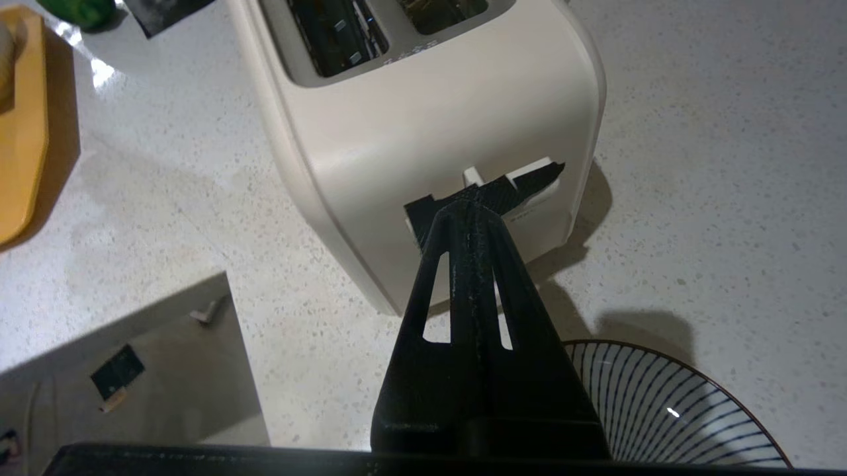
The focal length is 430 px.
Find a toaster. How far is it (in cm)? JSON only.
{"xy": [431, 96], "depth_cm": 14.8}
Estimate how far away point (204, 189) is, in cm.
35.1
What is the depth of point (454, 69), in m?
0.15
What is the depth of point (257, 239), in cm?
32.7
